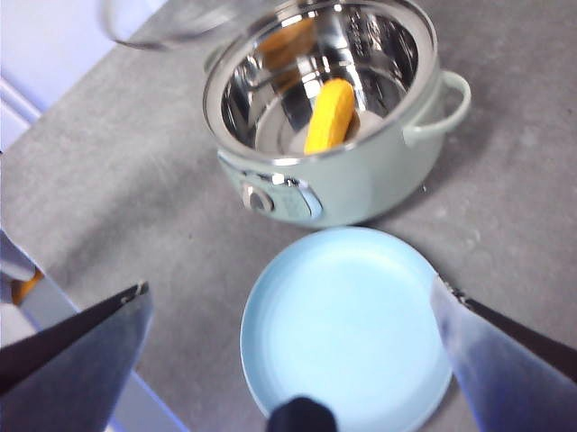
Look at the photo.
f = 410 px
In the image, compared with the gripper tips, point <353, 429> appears lower.
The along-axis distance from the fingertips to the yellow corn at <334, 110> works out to 32 cm.
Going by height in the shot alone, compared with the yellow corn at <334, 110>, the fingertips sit lower.
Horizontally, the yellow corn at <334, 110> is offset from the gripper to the right.
